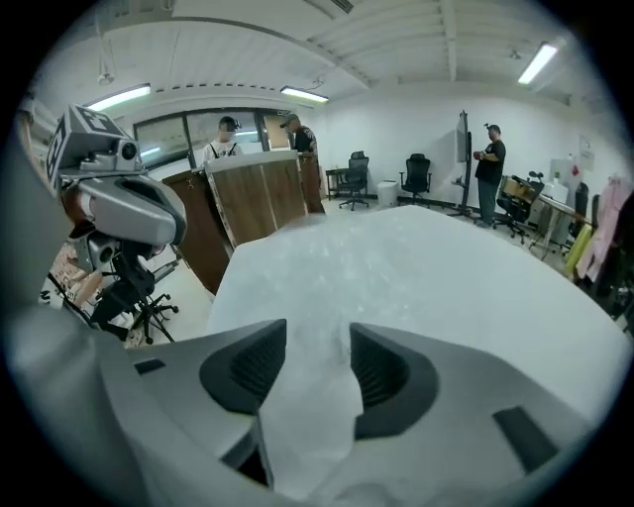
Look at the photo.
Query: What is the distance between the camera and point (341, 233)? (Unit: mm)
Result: Looks like 348 millimeters.
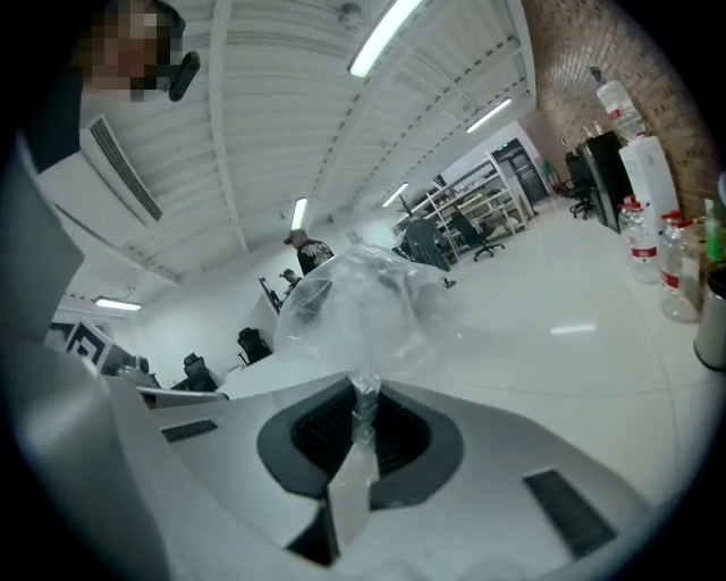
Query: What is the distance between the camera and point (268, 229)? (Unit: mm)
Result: Looks like 3542 millimeters.
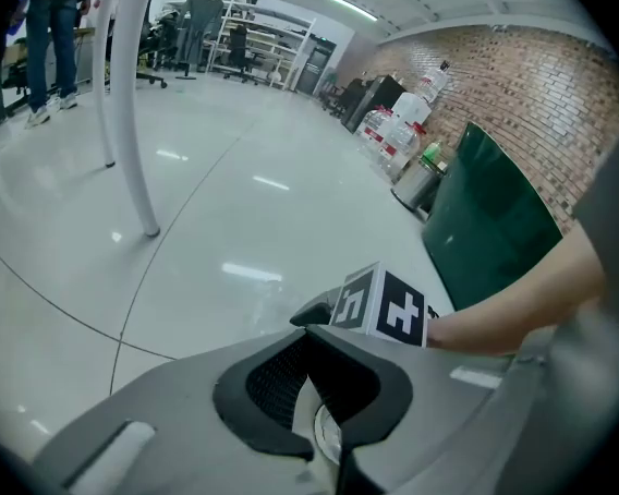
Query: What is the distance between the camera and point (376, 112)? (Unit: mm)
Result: Looks like 1204 millimeters.
